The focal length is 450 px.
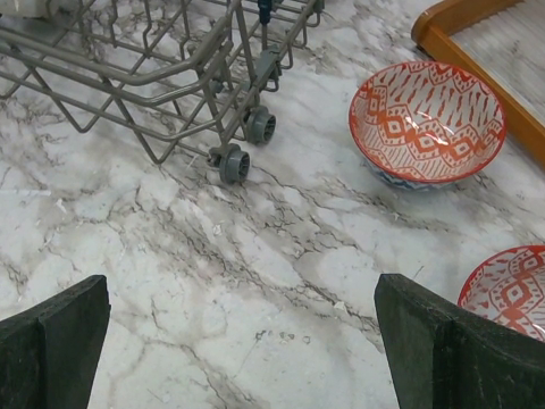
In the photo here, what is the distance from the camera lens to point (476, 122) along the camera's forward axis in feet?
1.224

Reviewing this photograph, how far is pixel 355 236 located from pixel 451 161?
4.04 inches

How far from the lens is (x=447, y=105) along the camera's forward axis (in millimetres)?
392

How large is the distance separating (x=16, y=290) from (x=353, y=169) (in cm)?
31.6

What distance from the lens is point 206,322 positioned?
35.2cm

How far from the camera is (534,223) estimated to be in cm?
36.3

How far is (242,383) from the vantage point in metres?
0.326

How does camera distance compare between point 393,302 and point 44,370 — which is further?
point 393,302

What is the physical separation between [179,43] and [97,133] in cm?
14.0

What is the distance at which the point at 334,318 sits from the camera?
343 mm

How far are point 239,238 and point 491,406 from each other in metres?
0.314

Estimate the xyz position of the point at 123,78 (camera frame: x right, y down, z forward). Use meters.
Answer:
(-0.089, -0.075, 0.268)

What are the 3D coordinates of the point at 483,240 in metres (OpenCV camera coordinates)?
(0.169, 0.029, 0.361)

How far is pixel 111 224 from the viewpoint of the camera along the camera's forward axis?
404mm

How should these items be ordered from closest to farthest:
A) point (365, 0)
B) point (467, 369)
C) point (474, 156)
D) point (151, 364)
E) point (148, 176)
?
point (467, 369)
point (151, 364)
point (474, 156)
point (148, 176)
point (365, 0)

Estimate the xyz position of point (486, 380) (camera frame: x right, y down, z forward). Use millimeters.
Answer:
(38, 31, 79)

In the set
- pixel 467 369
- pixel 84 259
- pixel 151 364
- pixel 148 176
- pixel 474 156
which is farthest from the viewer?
pixel 148 176

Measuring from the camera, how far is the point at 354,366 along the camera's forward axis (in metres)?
0.324

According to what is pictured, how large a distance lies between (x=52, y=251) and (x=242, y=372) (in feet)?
0.675

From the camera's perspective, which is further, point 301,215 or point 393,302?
point 301,215

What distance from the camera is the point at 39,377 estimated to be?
0.097 meters

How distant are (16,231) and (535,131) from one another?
1.524 feet

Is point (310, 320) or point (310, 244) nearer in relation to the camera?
point (310, 320)
